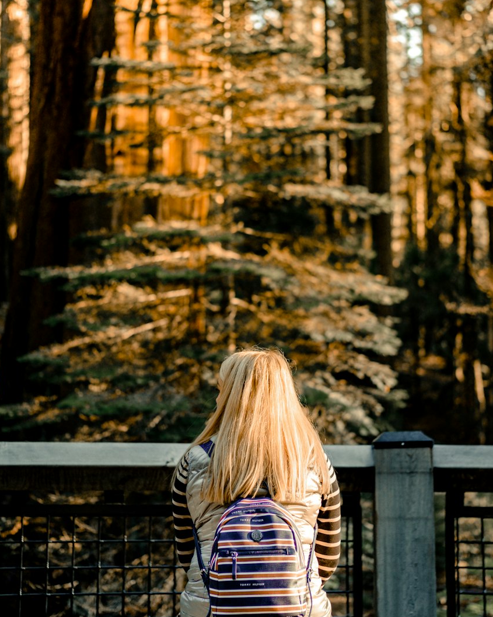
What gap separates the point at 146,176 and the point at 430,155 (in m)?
18.2

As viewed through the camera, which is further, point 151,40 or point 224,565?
point 151,40

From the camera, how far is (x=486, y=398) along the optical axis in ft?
60.5

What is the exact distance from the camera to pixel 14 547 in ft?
26.2

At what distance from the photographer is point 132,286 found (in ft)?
31.7

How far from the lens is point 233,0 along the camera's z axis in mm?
9506

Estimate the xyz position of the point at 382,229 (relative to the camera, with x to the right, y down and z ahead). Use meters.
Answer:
(2.74, -1.58, 15.79)

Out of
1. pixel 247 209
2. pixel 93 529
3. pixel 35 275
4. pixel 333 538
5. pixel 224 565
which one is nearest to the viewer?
pixel 224 565

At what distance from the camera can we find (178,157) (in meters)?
10.8

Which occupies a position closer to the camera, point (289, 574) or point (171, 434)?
point (289, 574)

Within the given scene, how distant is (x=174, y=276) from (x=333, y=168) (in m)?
17.4

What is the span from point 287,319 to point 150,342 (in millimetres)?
1642

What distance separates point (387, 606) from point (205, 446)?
63.6 inches

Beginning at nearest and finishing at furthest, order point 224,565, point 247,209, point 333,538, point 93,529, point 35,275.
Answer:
1. point 224,565
2. point 333,538
3. point 93,529
4. point 35,275
5. point 247,209

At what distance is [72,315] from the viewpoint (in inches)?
350

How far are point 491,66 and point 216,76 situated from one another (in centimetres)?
795

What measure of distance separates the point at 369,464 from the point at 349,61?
60.2ft

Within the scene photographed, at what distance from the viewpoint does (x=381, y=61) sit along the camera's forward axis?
16168 millimetres

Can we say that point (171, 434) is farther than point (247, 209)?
No

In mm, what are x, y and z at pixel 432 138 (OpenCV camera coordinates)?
(6131, -5619, 25897)

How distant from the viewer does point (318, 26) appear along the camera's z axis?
36.0 meters

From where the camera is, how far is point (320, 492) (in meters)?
3.13

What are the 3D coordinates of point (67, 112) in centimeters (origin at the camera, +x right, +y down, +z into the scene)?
(-247, -269, 1089)
